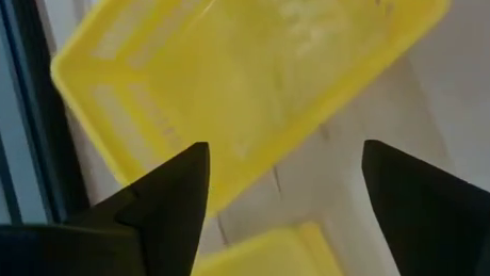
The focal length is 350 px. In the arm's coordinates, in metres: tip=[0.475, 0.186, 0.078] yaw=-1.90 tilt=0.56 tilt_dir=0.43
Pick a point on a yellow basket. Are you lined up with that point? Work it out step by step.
Yellow basket: pixel (270, 1)
Going straight down, the gripper lands at: (332, 139)
Offset right in the image ≈ -0.034 m
Offset up in the image ≈ 0.077 m
Image right, in the arm's axes = (cos(yaw), sin(yaw)) = (cos(-1.90), sin(-1.90)) = (-0.323, -0.946)
Image up, in the arm's axes = (-sin(yaw), cos(yaw)) = (0.946, -0.323)
Move = offset right * image right + offset up * image up = -0.034 * (-0.323, -0.946) + 0.077 * (0.946, -0.323) = (0.084, 0.007) m
Target = tip + move = (0.475, 0.186) + (0.084, 0.007) = (0.559, 0.193) m
Distance to move = sqrt(0.084^2 + 0.007^2) = 0.084 m
Lined up (within 0.02 m)? 0.084 >= 0.02, so no
